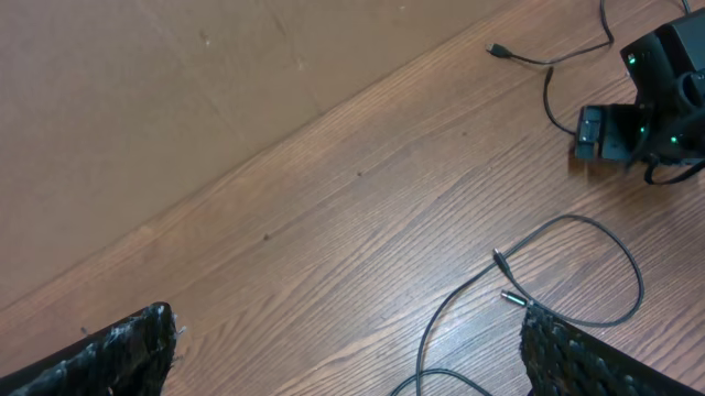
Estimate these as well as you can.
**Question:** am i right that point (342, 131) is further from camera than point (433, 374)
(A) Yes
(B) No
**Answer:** (A) Yes

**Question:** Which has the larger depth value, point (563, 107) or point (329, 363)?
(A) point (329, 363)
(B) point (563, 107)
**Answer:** (B) point (563, 107)

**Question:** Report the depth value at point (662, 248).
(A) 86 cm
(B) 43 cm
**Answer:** (B) 43 cm

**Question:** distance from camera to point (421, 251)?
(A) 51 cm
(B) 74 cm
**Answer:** (A) 51 cm

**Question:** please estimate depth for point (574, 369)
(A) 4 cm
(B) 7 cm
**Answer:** (B) 7 cm

